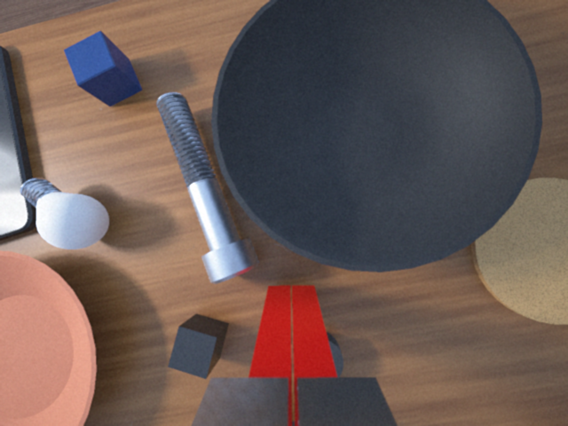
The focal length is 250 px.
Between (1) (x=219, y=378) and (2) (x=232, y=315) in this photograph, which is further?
(2) (x=232, y=315)

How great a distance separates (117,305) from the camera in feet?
0.564

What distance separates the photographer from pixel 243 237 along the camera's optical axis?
169 millimetres

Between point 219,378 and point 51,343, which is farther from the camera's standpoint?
point 51,343

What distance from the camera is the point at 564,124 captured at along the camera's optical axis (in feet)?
0.520

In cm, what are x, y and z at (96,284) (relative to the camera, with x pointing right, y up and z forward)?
(-13.2, -5.0, 17.5)

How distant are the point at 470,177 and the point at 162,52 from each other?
0.225 metres

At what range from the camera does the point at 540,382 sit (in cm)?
14.7

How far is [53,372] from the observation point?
167 mm

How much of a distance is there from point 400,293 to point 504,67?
0.137 metres

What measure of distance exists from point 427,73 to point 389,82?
22 millimetres

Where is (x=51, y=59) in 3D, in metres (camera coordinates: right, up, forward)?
(-0.182, 0.120, 0.194)

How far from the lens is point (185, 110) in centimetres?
15.9

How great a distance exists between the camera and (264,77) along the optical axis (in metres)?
0.156

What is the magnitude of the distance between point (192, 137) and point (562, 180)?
0.230 meters

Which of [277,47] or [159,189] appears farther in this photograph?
[159,189]

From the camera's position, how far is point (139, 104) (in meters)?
0.184
